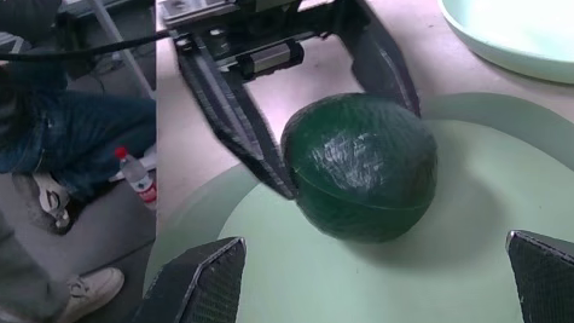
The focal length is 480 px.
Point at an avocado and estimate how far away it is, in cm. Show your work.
Location: (363, 163)
Edges: (285, 168), (436, 168)
Apparent size = 436 - 285 = 151 px
True size: about 5.6 cm
Depth = focal length * true size / apparent size = 480 * 5.6 / 151 = 17.8 cm
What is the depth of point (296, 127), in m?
0.180
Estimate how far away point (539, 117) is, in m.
0.220
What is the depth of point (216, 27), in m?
0.197
